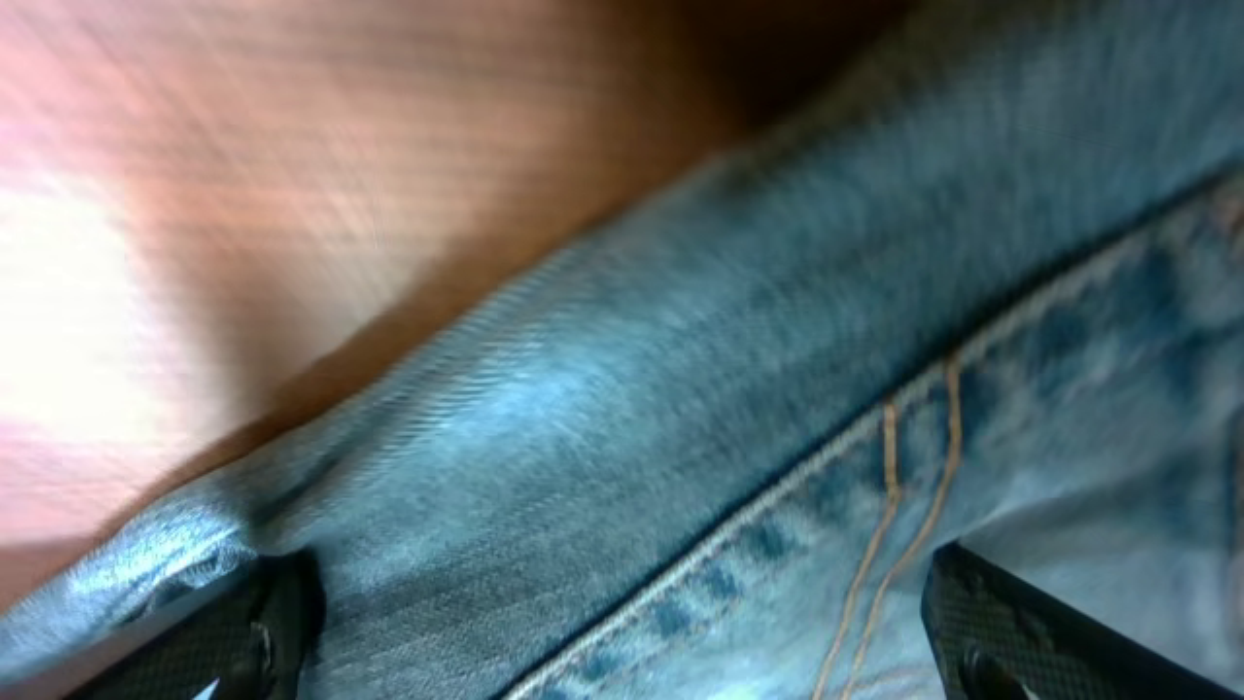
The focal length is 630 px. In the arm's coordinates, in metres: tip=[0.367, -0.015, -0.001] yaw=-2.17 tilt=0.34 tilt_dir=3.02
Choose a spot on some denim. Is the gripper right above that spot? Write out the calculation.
Denim: at (879, 352)
Where the gripper would land: (608, 522)
Error right in the picture ≈ 0.042 m
Error up in the picture ≈ 0.026 m
Picture right, in the arm's axes = (cos(yaw), sin(yaw)) = (cos(-2.17), sin(-2.17)) = (-0.564, -0.826)
Picture up, in the arm's axes = (-sin(yaw), cos(yaw)) = (0.826, -0.564)
Move = error right × picture right + error up × picture up = 0.042 × (-0.564, -0.826) + 0.026 × (0.826, -0.564) = (-0.002, -0.049) m
New position = tip + move = (0.367, -0.015) + (-0.002, -0.049) = (0.365, -0.064) m
Length of the move = √((-0.002)² + (-0.049)²) = 0.049 m
Lined up (within 0.02 m)? 0.049 ≥ 0.02, so no
